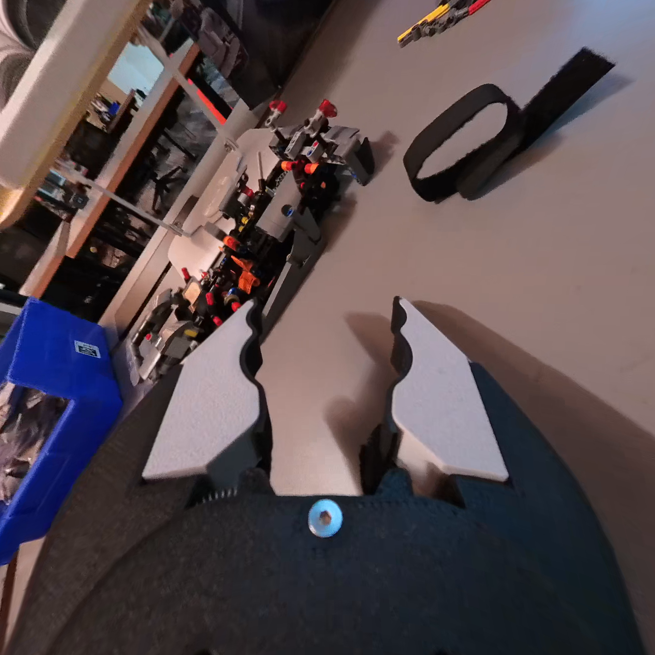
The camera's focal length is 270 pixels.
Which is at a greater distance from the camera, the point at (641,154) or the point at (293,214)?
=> the point at (293,214)
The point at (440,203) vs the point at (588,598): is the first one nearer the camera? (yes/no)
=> no
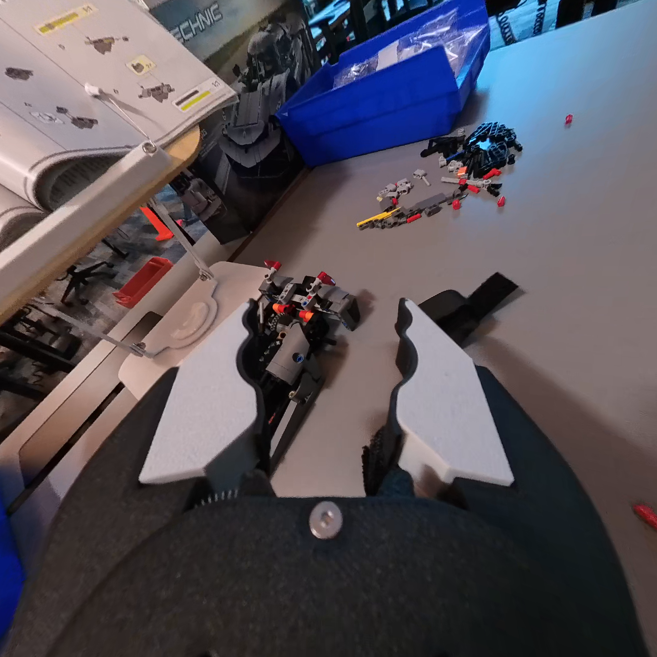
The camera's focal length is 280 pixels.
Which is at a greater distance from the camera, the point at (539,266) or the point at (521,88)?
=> the point at (521,88)
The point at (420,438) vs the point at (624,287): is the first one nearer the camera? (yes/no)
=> yes
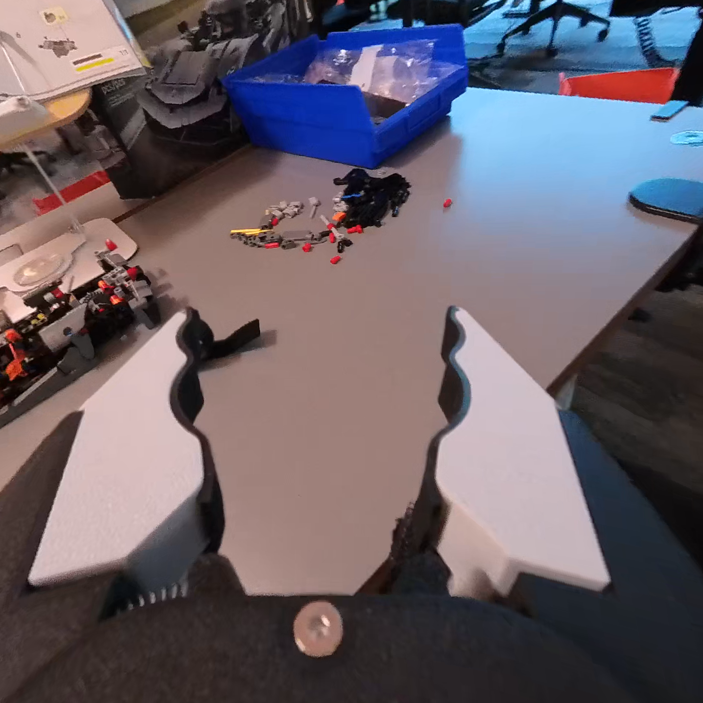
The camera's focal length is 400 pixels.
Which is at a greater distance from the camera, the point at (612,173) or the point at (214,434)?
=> the point at (612,173)
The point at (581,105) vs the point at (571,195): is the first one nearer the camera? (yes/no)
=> no
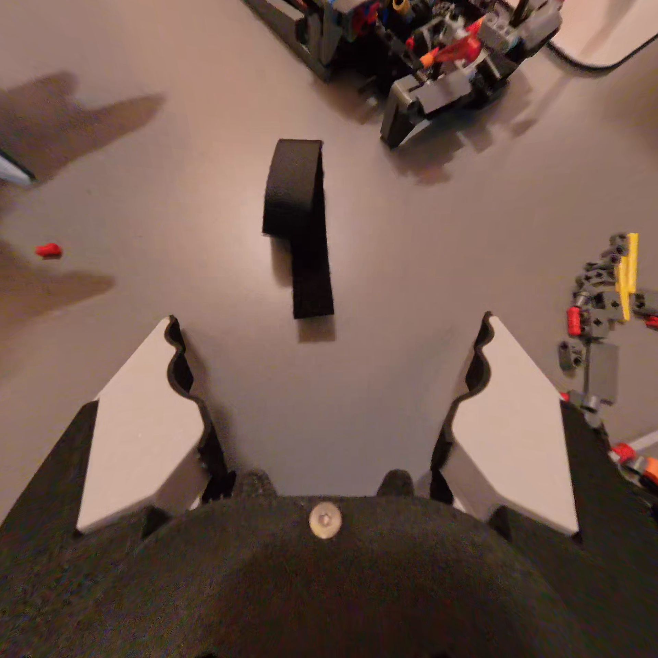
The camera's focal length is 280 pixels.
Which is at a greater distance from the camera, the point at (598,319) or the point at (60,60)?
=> the point at (60,60)
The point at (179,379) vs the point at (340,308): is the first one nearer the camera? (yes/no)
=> yes
